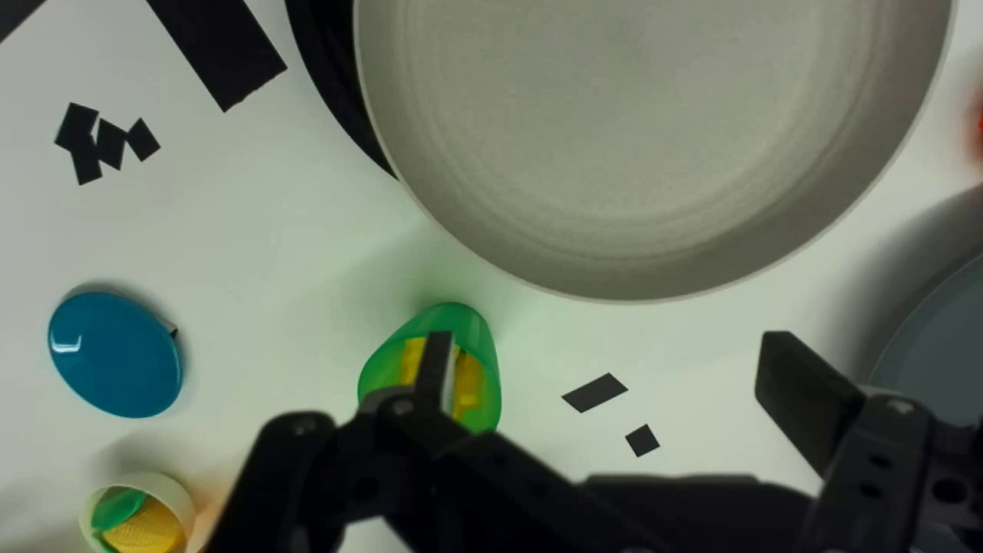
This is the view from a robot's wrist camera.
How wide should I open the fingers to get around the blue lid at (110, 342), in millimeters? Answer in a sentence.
Side to side, the width of the blue lid at (110, 342) is about 97 millimeters.
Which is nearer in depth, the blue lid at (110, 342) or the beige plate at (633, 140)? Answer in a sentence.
Of the two, the blue lid at (110, 342) and the beige plate at (633, 140), the one nearest the camera is the beige plate.
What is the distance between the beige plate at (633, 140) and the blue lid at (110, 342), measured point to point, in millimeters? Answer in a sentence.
The beige plate at (633, 140) and the blue lid at (110, 342) sit about 368 millimeters from each other.
